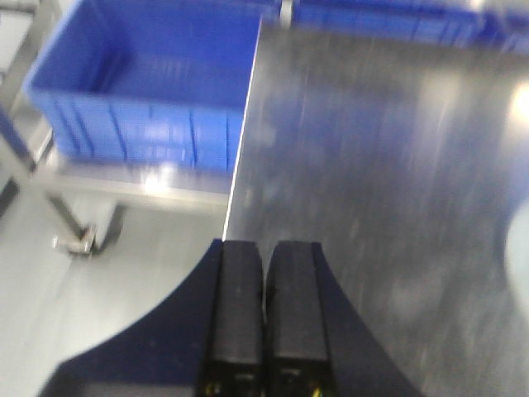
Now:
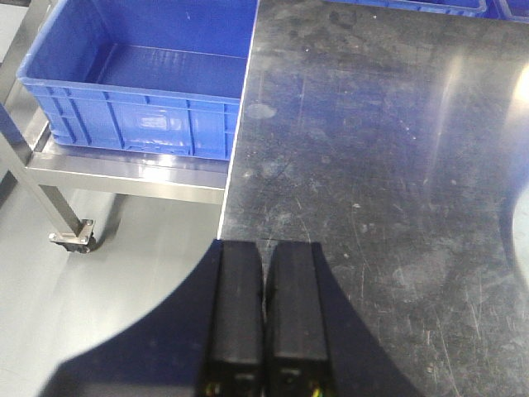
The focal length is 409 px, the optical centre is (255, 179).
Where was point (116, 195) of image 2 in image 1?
[118, 203]
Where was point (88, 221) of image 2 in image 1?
[91, 227]
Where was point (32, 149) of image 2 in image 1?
[36, 157]
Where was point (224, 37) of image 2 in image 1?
[226, 48]
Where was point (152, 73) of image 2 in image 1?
[155, 83]
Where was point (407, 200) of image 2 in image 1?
[405, 217]
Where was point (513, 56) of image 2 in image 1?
[509, 76]
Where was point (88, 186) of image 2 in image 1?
[91, 195]
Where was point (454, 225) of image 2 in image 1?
[450, 242]
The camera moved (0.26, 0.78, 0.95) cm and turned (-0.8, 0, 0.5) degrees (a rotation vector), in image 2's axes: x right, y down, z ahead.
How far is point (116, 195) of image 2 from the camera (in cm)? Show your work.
Match in image 1: (118, 203)
Lens distortion: small
Without the rotation = (118, 203) rotated by (0.8, 0, -0.5) degrees = (118, 198)
Disparity in y = 198 - 195 = 3 px, too small to triangulate
Depth: about 125.0 cm
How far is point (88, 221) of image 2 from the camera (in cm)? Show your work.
Match in image 1: (91, 227)
Lens distortion: small
Without the rotation = (91, 227) rotated by (0.8, 0, -0.5) degrees = (92, 223)
Disparity in x = 92 - 88 = 4 px, too small to triangulate
Depth: about 108.0 cm
